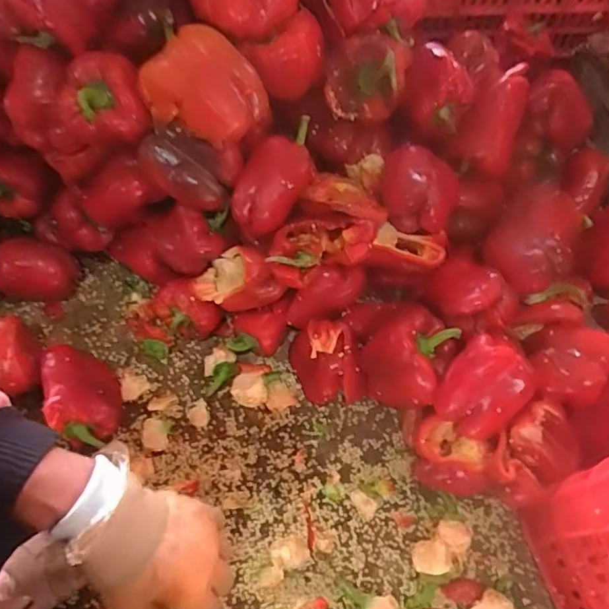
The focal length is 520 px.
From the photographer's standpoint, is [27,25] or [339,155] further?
[339,155]

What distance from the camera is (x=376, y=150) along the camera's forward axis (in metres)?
0.693

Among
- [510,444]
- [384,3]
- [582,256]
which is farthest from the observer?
[582,256]

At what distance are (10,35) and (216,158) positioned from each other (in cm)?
25.6

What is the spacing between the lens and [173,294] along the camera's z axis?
67.0 centimetres

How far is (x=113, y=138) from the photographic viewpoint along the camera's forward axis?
62.5cm

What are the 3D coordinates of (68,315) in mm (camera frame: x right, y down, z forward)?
(-325, 16, 752)

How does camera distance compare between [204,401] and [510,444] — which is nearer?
[510,444]

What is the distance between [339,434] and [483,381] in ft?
0.648

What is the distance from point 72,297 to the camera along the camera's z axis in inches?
29.91

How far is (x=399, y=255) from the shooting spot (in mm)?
626

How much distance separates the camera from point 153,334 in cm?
69.9

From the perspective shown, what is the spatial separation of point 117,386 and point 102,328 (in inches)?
3.93

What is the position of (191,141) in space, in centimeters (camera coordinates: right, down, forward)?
(-12.3, -17.8, 59.6)

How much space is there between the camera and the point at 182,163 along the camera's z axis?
23.60 inches

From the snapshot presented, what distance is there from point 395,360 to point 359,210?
17.5 cm

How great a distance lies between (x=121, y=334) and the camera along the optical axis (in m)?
0.729

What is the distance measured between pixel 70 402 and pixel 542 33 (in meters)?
0.837

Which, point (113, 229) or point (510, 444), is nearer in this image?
point (510, 444)

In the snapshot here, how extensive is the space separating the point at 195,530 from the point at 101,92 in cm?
46.7

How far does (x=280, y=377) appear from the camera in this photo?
2.248ft

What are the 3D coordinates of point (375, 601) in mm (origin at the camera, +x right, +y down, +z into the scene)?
(77, 323, 548)

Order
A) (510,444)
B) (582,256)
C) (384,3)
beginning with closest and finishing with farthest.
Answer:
(510,444)
(384,3)
(582,256)
